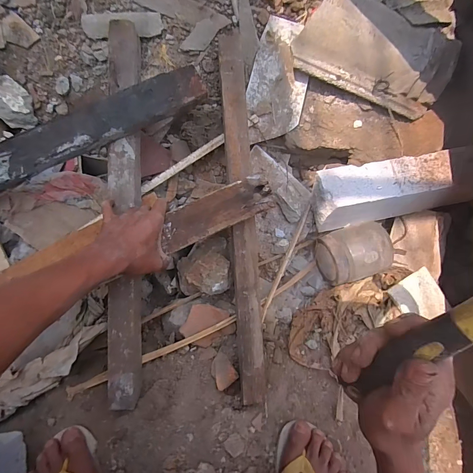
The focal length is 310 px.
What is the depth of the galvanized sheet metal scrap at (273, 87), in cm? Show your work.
Endpoints: (284, 18), (252, 144)
True size: about 23.6 cm
Apparent size = sqrt((284 - 252)^2 + (144 - 18)^2) = 130 px
Depth = focal length * true size / apparent size = 310 * 23.6 / 130 = 56.3 cm
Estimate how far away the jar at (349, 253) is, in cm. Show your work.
Endpoints: (317, 265), (391, 241)
True size: about 14.8 cm
Apparent size = sqrt((391 - 317)^2 + (265 - 241)^2) = 78 px
Depth = focal length * true size / apparent size = 310 * 14.8 / 78 = 58.8 cm
